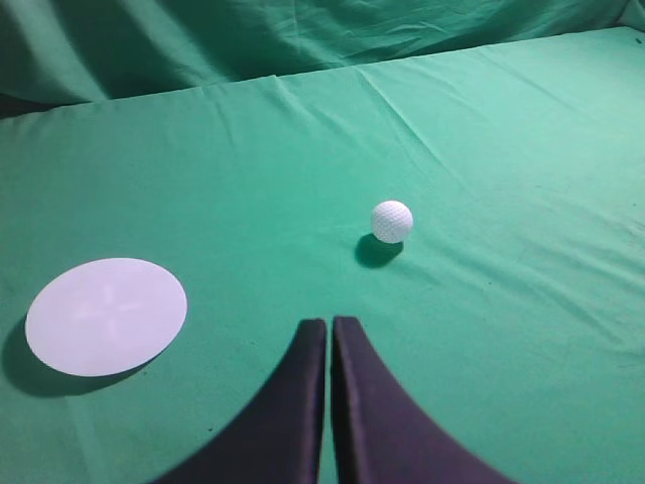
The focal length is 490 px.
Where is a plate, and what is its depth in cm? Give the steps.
Pixel: (105, 314)
Opposite edges: (26, 317), (185, 317)
Apparent size = 185 - 26 = 159 px
Real size: about 12.0 cm
Distance from the camera = focal length * real size / apparent size = 490 * 12.0 / 159 = 37.0 cm
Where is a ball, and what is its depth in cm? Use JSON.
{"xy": [393, 221], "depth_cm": 44.2}
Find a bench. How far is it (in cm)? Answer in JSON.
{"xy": [504, 151], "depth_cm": 59.6}
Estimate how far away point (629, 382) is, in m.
0.359
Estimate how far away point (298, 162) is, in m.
0.579
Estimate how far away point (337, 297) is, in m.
0.421
